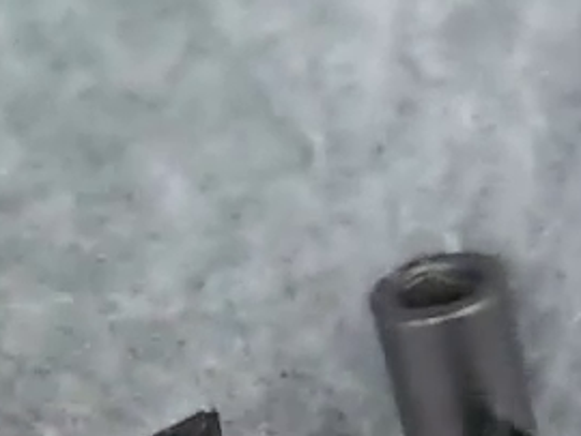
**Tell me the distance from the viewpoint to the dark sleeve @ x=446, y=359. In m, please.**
0.133 meters

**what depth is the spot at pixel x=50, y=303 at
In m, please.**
0.137 meters

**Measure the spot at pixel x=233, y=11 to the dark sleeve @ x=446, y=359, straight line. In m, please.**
0.054 meters

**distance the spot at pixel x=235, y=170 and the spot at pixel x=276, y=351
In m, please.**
0.027 meters

